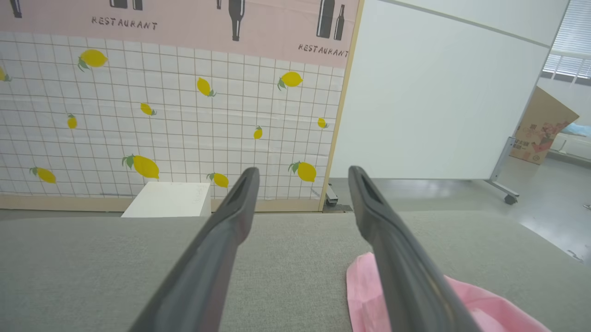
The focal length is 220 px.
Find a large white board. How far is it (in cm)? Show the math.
Location: (444, 73)
Edges: (425, 178), (457, 21)
Size in pixels = sqrt((457 - 425)^2 + (178 - 21)^2) = 160 px
Actual size ≈ 75.1 cm
Distance from the camera = focal length * actual size / size in pixels = 220 * 75.1 / 160 = 103.3 cm
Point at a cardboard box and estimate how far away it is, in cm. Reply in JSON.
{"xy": [534, 148], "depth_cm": 185.7}
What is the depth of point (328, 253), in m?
0.32
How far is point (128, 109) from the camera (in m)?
0.68
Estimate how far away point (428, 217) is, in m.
0.45
